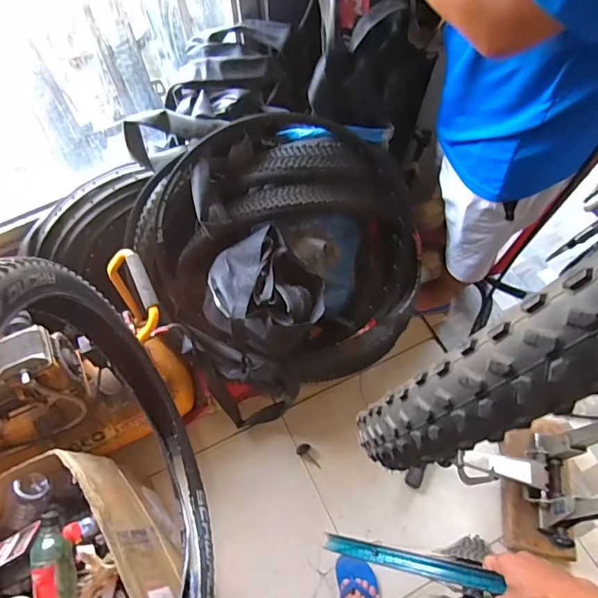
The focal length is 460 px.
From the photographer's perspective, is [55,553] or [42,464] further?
[42,464]

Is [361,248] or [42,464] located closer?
[42,464]

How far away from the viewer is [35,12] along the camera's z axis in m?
1.551

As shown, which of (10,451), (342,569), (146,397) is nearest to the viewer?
(146,397)

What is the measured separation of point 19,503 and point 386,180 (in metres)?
1.038

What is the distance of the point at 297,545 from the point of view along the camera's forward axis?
4.157 ft

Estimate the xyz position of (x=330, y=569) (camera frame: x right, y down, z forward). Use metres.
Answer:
(0.085, 0.728, 1.223)

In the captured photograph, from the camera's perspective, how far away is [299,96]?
1134 mm

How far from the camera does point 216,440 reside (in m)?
1.363

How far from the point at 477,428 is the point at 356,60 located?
0.876m

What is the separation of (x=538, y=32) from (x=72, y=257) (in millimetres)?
1066

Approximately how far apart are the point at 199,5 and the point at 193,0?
0.022m

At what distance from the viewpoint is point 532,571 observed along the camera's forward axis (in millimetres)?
571

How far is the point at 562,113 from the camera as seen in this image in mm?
763

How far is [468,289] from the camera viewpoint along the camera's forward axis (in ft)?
5.292

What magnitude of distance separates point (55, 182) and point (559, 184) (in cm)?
147.8

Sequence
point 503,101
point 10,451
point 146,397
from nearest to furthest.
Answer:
point 503,101
point 146,397
point 10,451

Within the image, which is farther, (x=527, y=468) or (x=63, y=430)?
(x=527, y=468)

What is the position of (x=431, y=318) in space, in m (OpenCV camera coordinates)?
(0.466, 0.067, 1.605)

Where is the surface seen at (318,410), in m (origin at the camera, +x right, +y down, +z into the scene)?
(0.059, 0.343, 1.402)

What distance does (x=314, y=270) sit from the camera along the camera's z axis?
1152 mm

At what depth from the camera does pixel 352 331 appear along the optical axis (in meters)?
1.210

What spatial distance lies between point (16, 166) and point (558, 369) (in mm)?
1648
